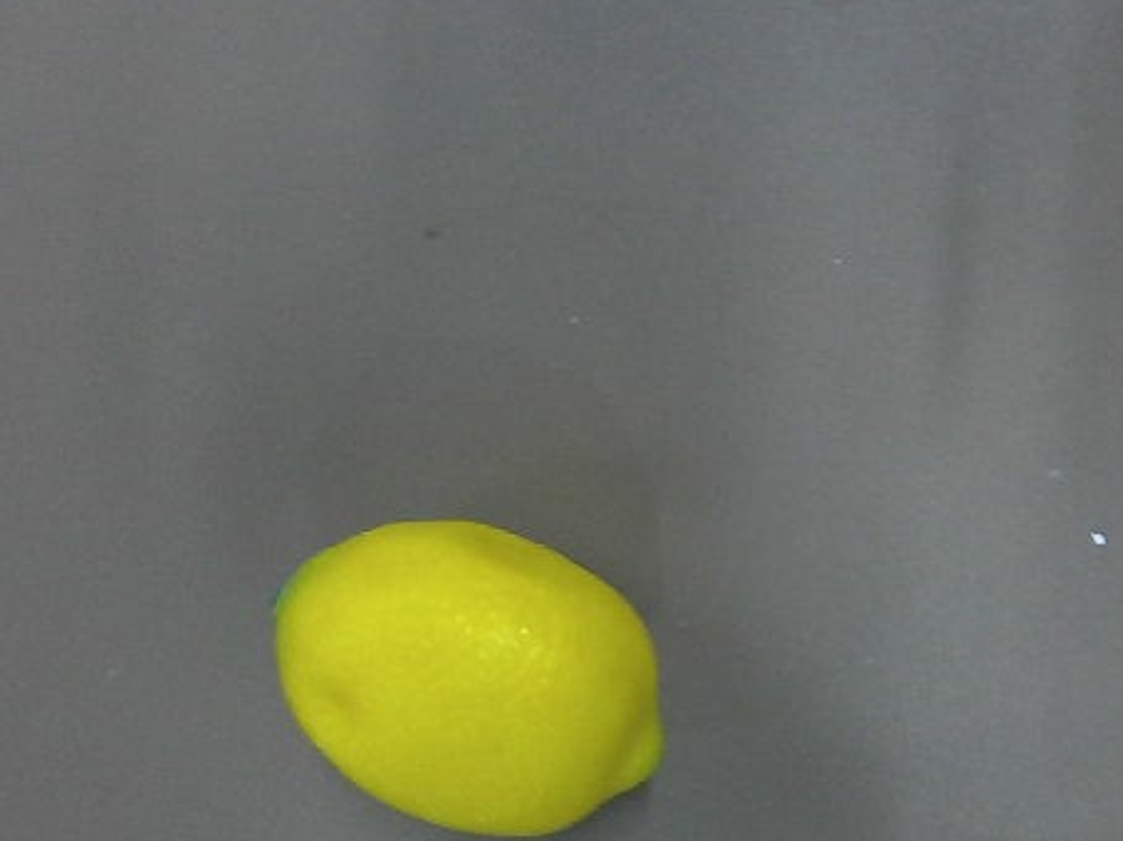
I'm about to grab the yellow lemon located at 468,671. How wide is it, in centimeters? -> 8.5 centimeters
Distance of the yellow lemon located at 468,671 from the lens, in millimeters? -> 245 millimeters
